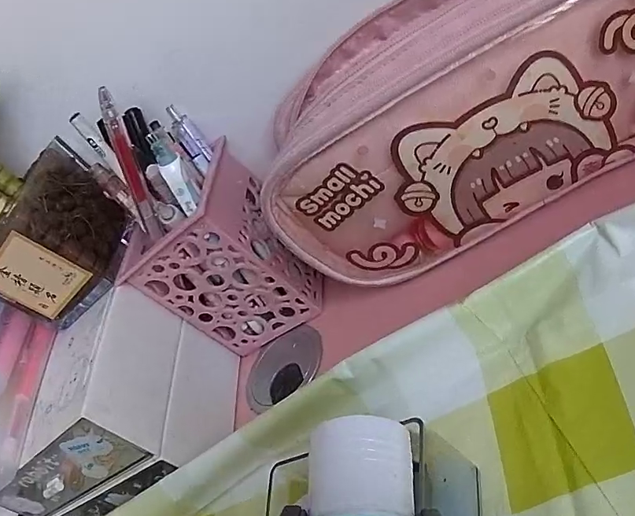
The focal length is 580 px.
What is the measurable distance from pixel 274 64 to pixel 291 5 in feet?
0.123

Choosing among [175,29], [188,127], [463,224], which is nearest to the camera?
[463,224]

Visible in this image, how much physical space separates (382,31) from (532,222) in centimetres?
11.5

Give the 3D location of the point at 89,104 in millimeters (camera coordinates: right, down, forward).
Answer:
(-138, -99, 333)

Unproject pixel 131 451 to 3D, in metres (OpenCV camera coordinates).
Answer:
(-0.098, 0.097, 0.282)

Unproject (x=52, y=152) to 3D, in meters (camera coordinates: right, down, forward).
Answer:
(-0.164, -0.073, 0.337)

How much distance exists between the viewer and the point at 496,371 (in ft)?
0.776

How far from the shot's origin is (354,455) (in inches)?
5.42

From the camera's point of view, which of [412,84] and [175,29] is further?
[175,29]

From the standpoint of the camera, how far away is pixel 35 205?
0.310m

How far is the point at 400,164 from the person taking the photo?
254mm

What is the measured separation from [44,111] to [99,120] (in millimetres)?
40

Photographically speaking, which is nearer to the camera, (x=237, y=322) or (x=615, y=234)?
(x=615, y=234)

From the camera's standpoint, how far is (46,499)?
0.323m

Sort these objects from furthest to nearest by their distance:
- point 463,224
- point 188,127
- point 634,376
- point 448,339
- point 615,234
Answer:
point 188,127 > point 463,224 > point 448,339 > point 615,234 > point 634,376

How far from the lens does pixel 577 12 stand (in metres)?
0.207

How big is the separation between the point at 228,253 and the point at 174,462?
11.6cm

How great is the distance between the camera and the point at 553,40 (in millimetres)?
215

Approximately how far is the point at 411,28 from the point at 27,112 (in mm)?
235

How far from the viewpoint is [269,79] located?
32.9 centimetres

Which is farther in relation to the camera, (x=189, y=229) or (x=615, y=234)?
(x=189, y=229)

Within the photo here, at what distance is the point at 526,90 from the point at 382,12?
0.086 meters

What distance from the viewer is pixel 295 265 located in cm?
35.6
